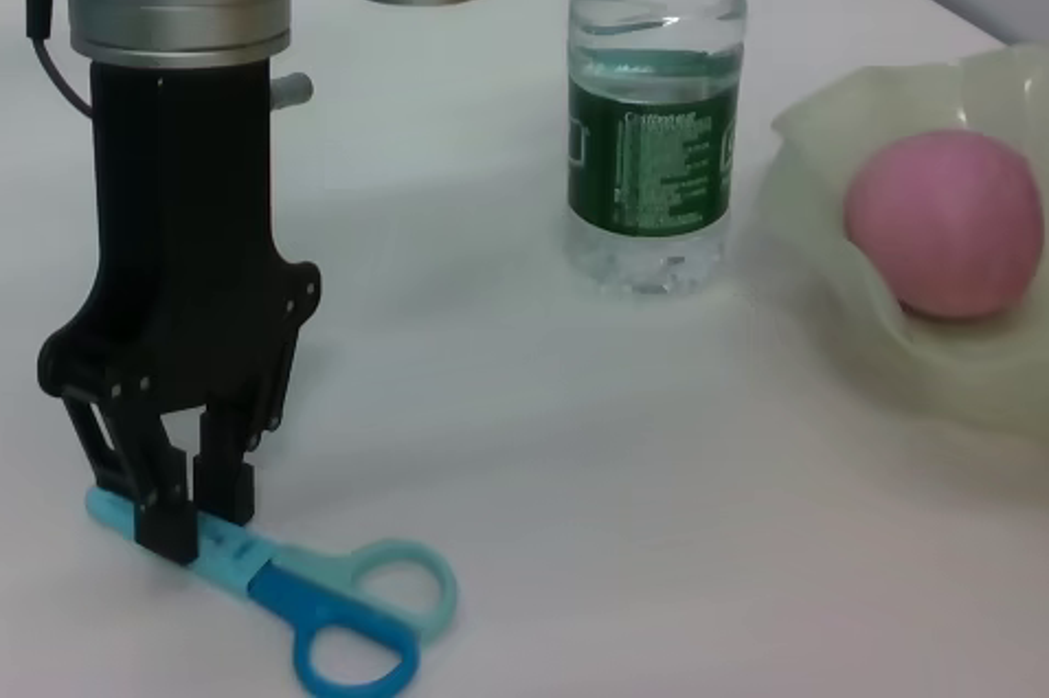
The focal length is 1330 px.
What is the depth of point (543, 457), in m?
0.430
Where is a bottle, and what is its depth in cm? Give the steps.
Position in the image: (652, 71)
Opposite edges: (567, 40), (742, 40)
Size in pixels = 742 - 567 = 175 px
Physical size ~ 5.9 cm
Depth = focal length * physical size / size in pixels = 1330 * 5.9 / 175 = 44.8 cm
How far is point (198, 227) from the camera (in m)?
0.341
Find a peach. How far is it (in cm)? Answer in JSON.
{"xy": [957, 220], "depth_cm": 44.7}
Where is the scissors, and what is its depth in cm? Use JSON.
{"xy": [334, 613], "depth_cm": 37.5}
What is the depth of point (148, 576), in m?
0.396
